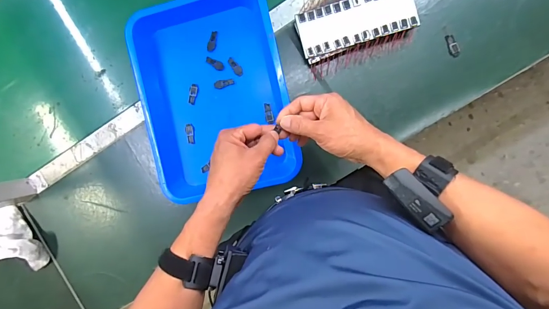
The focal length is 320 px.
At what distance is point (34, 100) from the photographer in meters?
0.657

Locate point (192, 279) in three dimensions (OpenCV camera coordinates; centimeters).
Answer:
(-9.1, 13.8, 34.8)

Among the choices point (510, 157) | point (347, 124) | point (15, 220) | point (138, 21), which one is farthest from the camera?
point (510, 157)

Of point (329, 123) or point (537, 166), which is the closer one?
point (329, 123)

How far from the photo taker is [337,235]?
0.313 metres

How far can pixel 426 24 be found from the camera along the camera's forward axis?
1.908 feet

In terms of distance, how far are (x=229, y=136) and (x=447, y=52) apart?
43.8 cm

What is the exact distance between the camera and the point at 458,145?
4.288 ft

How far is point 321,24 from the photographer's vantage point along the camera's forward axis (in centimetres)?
55.9

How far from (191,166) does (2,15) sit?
53.3cm

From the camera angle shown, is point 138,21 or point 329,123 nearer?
point 329,123

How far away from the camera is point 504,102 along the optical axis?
128.8cm

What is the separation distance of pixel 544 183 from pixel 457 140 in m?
0.361

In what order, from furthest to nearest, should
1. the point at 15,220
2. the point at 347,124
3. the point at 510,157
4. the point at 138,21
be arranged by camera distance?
the point at 510,157 > the point at 15,220 > the point at 138,21 > the point at 347,124

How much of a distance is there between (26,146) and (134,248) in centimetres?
34.1

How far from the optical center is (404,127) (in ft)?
1.962

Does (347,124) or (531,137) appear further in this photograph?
(531,137)

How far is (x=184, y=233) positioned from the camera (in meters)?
0.363

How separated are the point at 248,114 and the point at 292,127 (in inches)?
7.27

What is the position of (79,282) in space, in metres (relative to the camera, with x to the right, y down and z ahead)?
(-0.394, 0.258, 0.620)

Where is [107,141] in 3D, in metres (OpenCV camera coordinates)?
(-0.344, -0.027, 0.625)

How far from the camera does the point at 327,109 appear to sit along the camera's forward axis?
0.428m

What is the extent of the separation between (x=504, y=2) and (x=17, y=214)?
1.007 m
